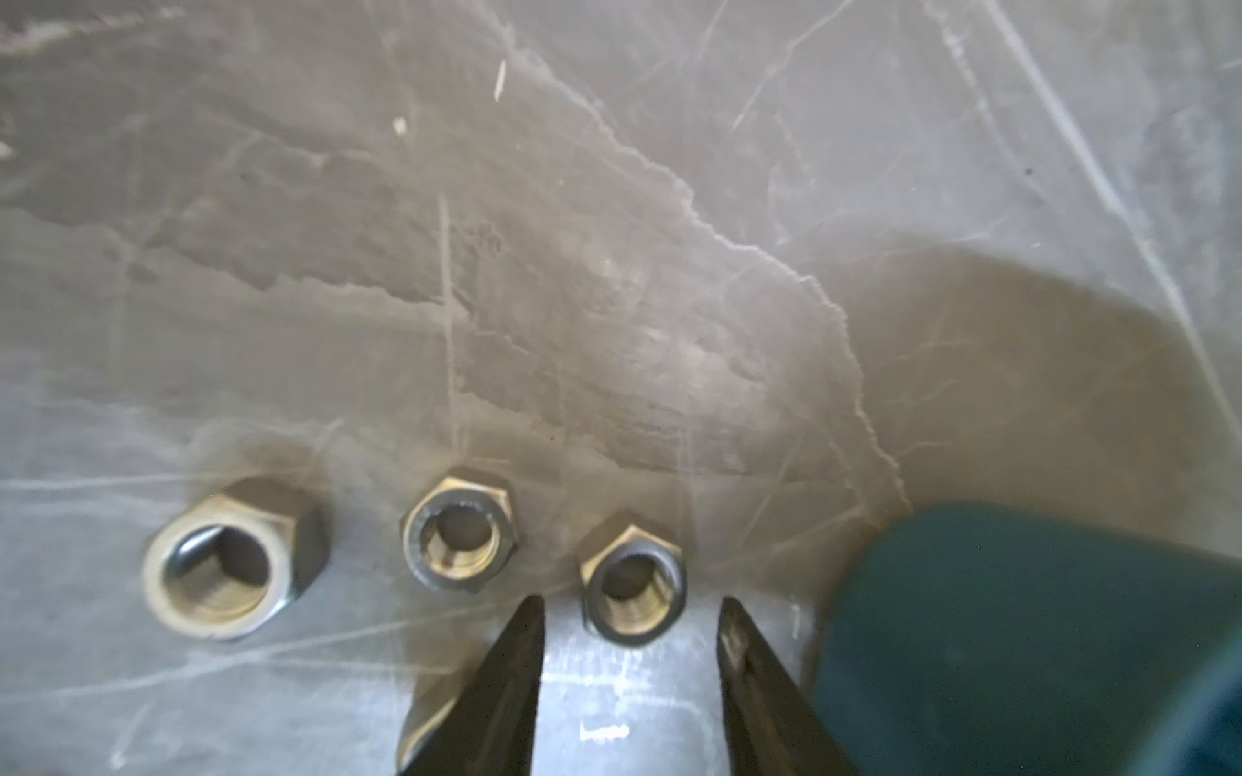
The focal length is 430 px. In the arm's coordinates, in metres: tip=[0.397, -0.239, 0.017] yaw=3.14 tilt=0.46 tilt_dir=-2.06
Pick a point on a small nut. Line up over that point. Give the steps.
Small nut: pixel (631, 567)
Where the gripper would land: (620, 612)
Error right in the picture ≈ 0.005 m
Error up in the picture ≈ 0.005 m
Picture right, in the arm's axes = (cos(yaw), sin(yaw)) = (cos(3.14), sin(3.14)) = (-1.000, 0.002)
Picture up, in the arm's axes = (-sin(yaw), cos(yaw)) = (-0.002, -1.000)
Move = error right × picture right + error up × picture up = 0.005 × (-1.000, 0.002) + 0.005 × (-0.002, -1.000) = (-0.005, -0.005) m
Target = tip + move = (0.397, -0.239) + (-0.005, -0.005) = (0.392, -0.244) m
Distance to move = √((-0.005)² + (-0.005)²) = 0.007 m
Lined up already (within 0.02 m)? 0.007 < 0.02, so yes
